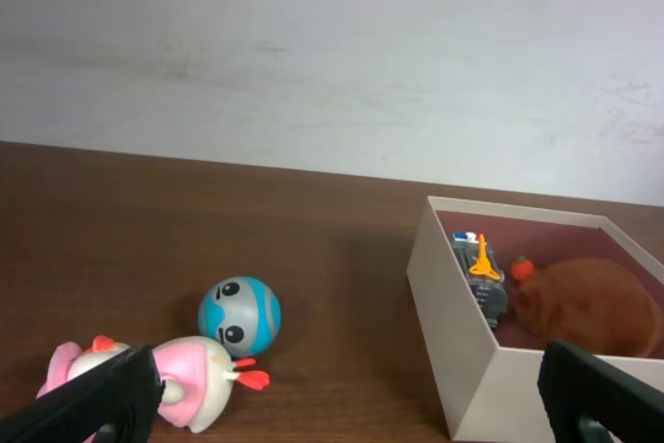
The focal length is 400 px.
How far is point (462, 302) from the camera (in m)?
0.273
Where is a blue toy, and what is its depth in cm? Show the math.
Pixel: (239, 318)
Edges: (209, 292), (274, 338)
Size in pixels = sqrt((274 - 209)^2 + (338 - 292)^2) = 80 px
Real size: about 5.6 cm
Depth = focal length * real size / size in pixels = 400 * 5.6 / 80 = 28.0 cm
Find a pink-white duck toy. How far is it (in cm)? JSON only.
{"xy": [196, 364], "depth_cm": 23.3}
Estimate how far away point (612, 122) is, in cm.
64.3
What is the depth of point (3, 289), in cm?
32.4
